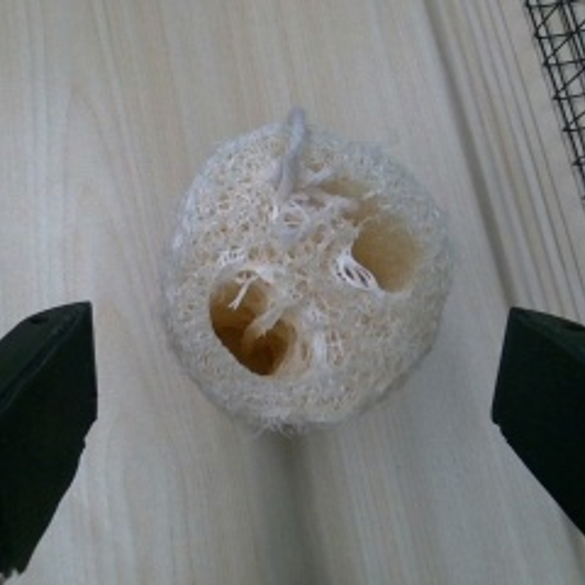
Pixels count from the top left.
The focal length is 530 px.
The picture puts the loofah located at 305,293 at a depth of 10.7 cm.
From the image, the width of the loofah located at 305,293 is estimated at 5.8 cm.
